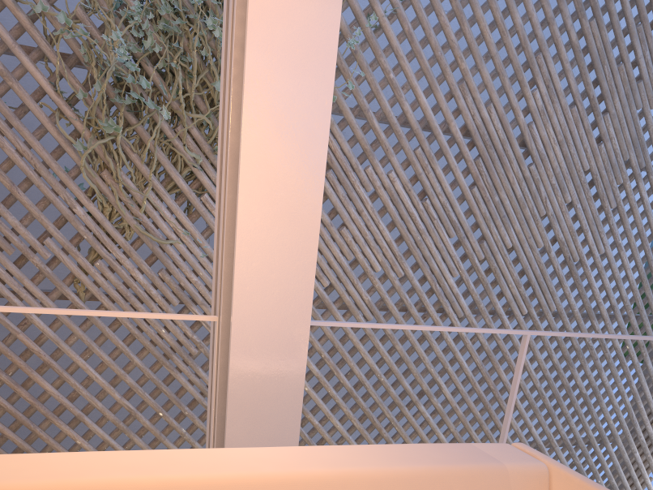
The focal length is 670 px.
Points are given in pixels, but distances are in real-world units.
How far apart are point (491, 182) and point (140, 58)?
164 cm

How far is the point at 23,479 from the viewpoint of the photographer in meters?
0.76

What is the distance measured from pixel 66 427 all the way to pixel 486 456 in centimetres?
204

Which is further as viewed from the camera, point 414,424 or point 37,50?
point 414,424

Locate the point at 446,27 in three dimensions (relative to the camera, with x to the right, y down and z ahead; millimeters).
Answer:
(484, -812, 3248)

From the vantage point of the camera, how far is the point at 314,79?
1.24 meters

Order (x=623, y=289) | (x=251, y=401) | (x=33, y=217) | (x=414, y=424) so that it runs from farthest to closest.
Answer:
(x=623, y=289) > (x=414, y=424) > (x=33, y=217) > (x=251, y=401)

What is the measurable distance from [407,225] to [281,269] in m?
2.07

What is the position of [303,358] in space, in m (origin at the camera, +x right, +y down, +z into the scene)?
(-0.04, 0.20, 1.26)

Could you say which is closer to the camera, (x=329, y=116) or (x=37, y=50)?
(x=329, y=116)

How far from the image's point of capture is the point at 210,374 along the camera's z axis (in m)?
1.35

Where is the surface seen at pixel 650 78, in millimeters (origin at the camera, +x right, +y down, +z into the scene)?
(1579, -741, 3837)

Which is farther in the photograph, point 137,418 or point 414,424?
point 414,424

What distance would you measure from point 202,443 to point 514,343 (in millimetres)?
1762

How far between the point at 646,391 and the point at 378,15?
8.94 feet

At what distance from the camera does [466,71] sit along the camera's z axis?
3314 mm

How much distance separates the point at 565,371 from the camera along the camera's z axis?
12.9 feet

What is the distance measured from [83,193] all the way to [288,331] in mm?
1595

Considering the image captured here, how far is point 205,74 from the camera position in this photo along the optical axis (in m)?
2.77

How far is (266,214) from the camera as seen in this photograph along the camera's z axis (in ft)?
4.01

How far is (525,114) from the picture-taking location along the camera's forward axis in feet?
11.7

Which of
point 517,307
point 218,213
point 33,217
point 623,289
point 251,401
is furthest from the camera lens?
point 623,289

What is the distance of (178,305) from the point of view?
417cm
